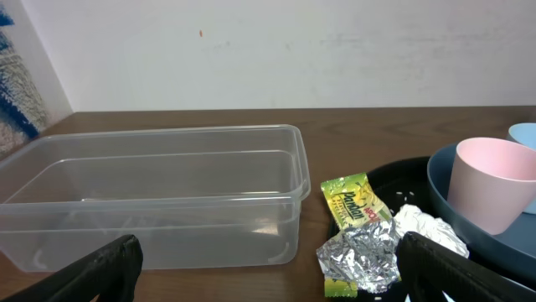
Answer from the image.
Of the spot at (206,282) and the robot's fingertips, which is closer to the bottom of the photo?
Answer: the spot at (206,282)
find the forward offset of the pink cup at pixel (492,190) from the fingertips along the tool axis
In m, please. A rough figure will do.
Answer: 0.13
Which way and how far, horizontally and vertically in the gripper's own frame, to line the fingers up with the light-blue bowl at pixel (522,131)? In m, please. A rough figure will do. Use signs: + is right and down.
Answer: [0.28, 0.04]
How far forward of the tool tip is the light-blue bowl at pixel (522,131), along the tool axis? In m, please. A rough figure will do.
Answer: 0.21
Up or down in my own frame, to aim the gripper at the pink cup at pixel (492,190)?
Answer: down
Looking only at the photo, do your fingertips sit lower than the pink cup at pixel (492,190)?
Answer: yes
